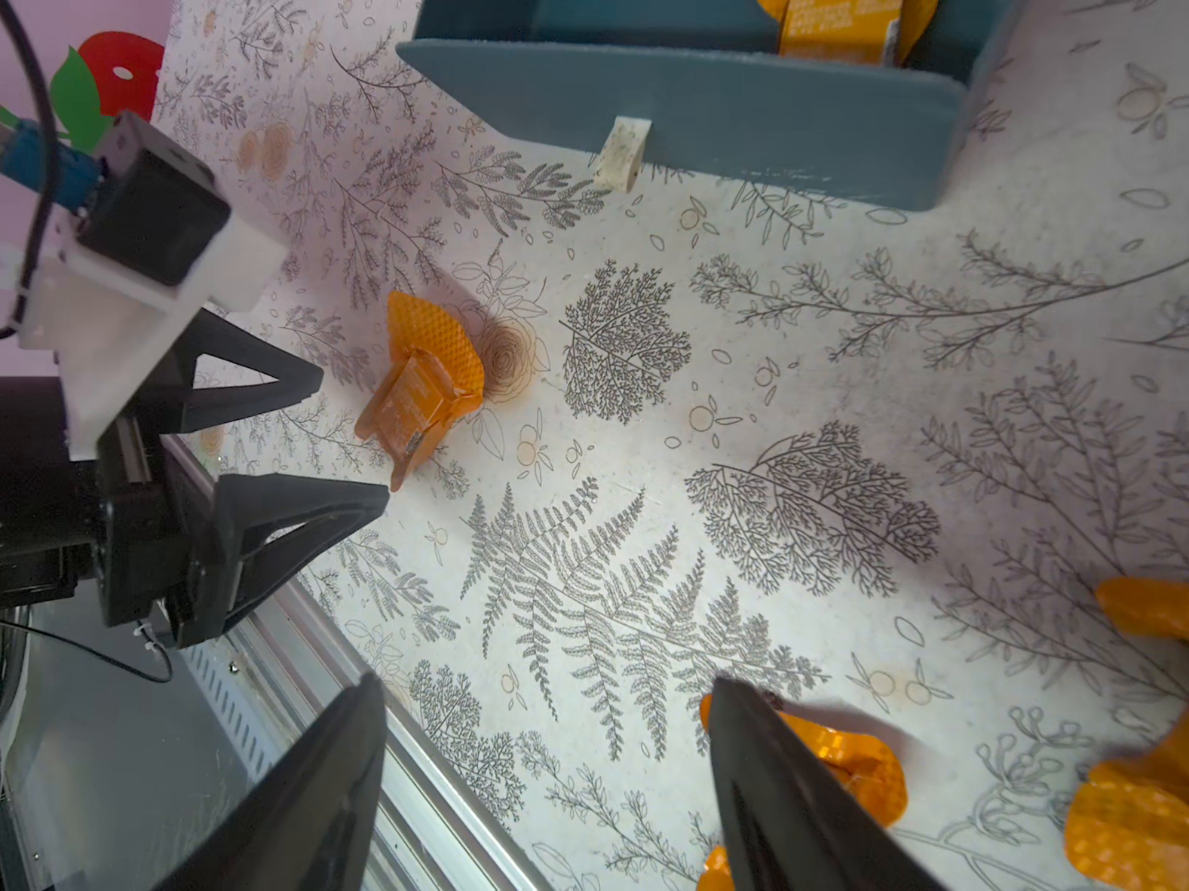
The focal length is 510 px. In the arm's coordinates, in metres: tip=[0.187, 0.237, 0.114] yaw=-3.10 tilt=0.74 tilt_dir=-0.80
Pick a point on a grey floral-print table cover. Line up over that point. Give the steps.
Grey floral-print table cover: at (835, 430)
Where the gripper would land: (699, 594)
Offset right in the picture ≈ 0.045 m
Offset up in the picture ≈ 0.055 m
Picture right, in the arm's axes = (cos(yaw), sin(yaw)) = (cos(-3.10), sin(-3.10)) = (-0.999, -0.042)
Picture up, in the arm's axes = (-sin(yaw), cos(yaw)) = (0.042, -0.999)
Move = offset right · picture right + offset up · picture up = 0.045 · (-0.999, -0.042) + 0.055 · (0.042, -0.999) = (-0.043, -0.057) m
Goal = tip + move = (0.187, 0.237) + (-0.043, -0.057) = (0.144, 0.180) m
Distance to move = √((-0.043)² + (-0.057)²) = 0.071 m
Lined up to begin with (within 0.02 m)? 0.071 ≥ 0.02, so no
